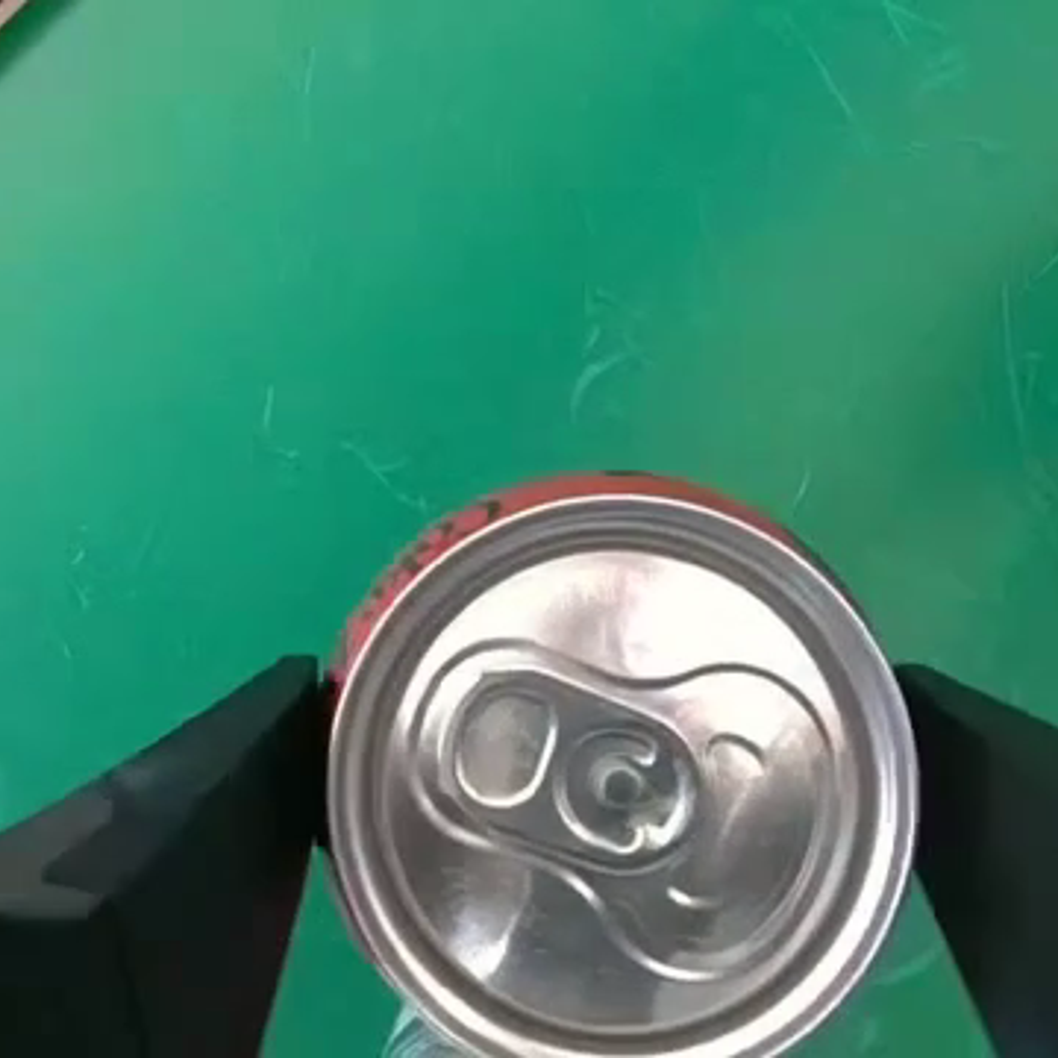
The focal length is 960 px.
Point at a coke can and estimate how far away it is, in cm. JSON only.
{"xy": [624, 753], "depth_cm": 8.6}
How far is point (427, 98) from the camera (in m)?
0.230
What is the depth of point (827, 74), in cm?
23.2
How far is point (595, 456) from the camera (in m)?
0.218
